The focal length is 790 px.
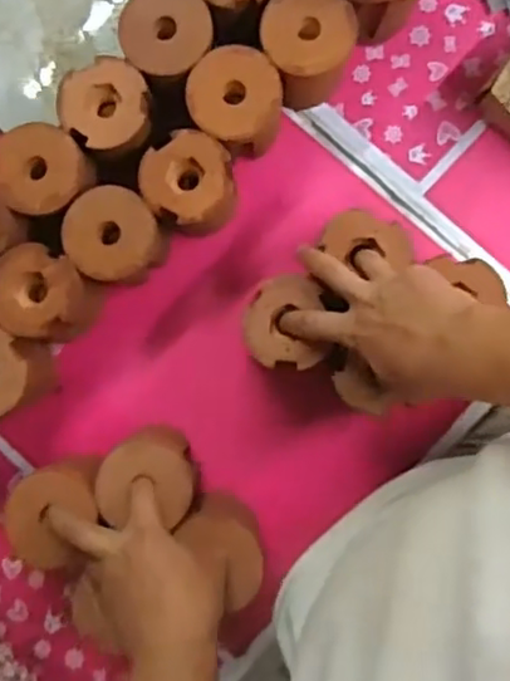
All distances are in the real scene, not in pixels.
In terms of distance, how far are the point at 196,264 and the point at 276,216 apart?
86mm

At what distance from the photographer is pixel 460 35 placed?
0.730 m

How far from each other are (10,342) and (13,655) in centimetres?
30.0

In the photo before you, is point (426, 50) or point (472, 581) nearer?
point (472, 581)

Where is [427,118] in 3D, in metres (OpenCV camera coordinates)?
(0.157, -0.204, 0.729)

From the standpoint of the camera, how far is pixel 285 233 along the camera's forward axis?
2.375ft

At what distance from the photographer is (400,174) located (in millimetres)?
730

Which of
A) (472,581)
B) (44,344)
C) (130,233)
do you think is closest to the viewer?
(472,581)

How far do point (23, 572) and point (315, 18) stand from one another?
0.553m

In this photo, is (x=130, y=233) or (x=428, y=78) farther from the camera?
(x=428, y=78)

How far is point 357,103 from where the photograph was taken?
728mm

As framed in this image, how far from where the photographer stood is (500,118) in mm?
698

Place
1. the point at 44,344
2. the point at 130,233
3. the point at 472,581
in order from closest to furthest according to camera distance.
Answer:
the point at 472,581, the point at 130,233, the point at 44,344

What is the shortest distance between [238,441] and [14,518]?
21.9 cm

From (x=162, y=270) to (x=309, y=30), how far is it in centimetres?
24.5

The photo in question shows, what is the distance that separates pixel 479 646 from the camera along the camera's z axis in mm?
354

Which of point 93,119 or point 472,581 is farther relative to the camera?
point 93,119

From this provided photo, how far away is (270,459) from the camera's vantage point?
745 millimetres

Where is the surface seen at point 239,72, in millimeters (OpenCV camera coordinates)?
(-13, -221, 640)

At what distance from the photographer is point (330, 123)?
0.726 meters

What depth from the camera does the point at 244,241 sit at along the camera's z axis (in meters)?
0.724

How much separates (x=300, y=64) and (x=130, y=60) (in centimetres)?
14.2

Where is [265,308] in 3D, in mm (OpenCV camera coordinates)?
(8, -26, 638)
